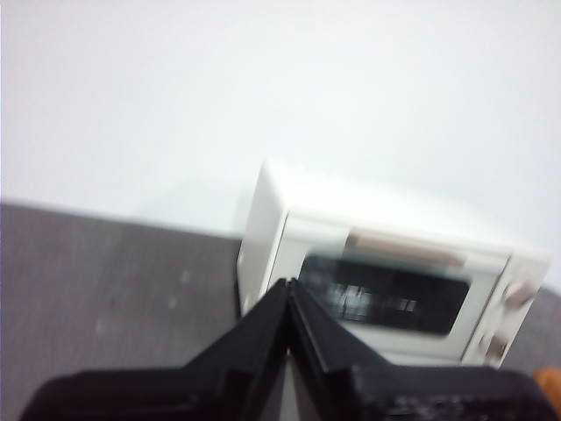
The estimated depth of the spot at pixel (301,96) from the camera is 0.756 m.
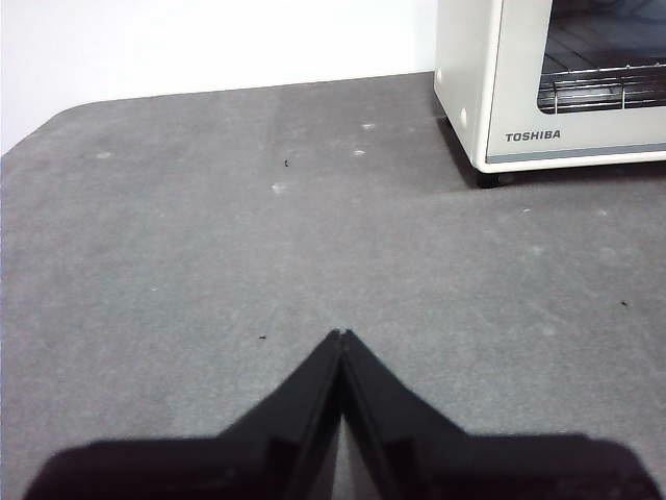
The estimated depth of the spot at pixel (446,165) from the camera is 0.447 m.
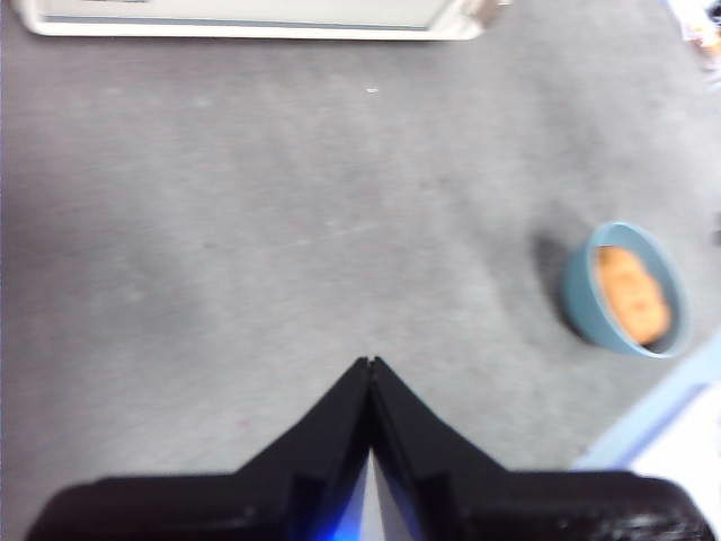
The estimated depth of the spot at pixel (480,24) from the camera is 0.438 m.
